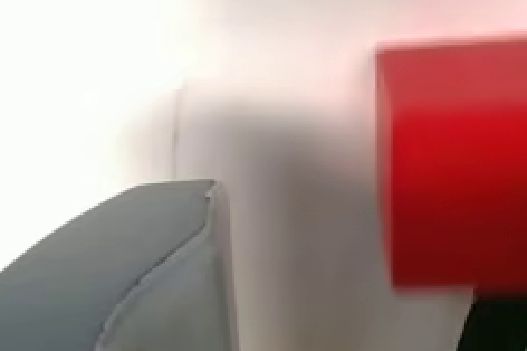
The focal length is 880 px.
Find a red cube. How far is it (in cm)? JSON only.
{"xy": [494, 128], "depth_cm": 15.7}
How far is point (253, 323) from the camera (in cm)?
23.3
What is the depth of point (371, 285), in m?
0.22
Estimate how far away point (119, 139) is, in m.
0.21
